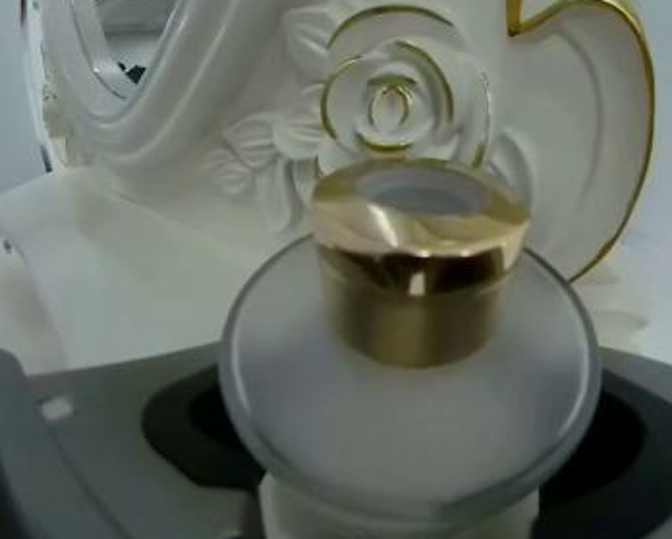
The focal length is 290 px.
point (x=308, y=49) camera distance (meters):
0.090
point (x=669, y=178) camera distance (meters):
0.051
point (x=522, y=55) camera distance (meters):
0.058
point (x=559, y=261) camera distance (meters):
0.084
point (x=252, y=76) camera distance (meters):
0.110
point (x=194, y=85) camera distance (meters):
0.123
